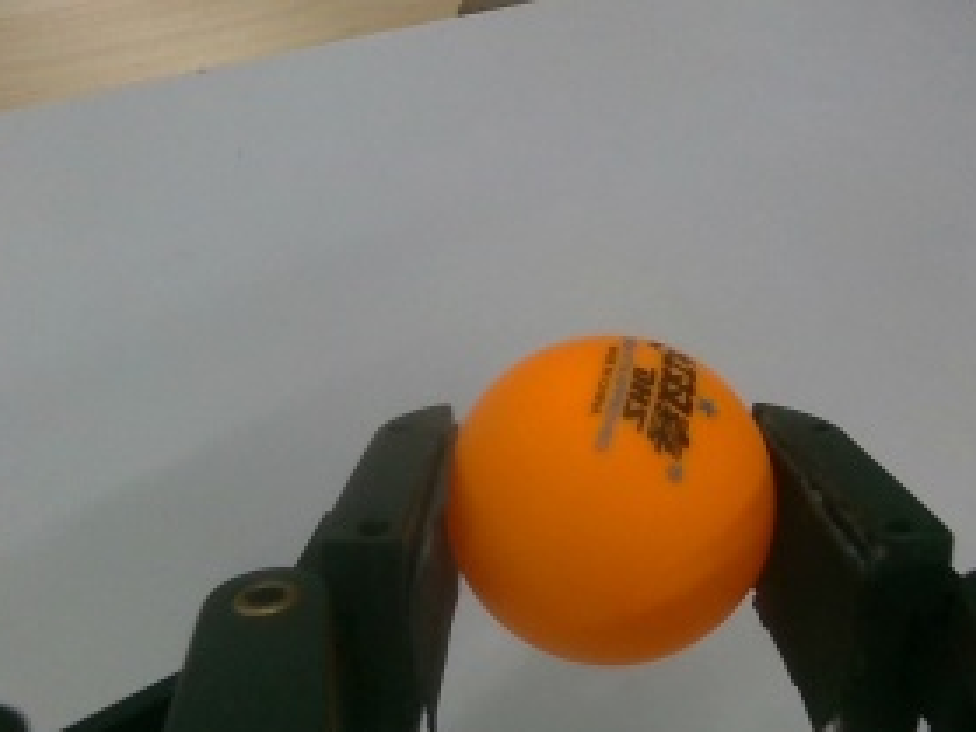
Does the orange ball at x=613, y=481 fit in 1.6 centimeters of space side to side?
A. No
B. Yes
A
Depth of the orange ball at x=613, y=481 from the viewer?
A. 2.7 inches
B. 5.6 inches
A
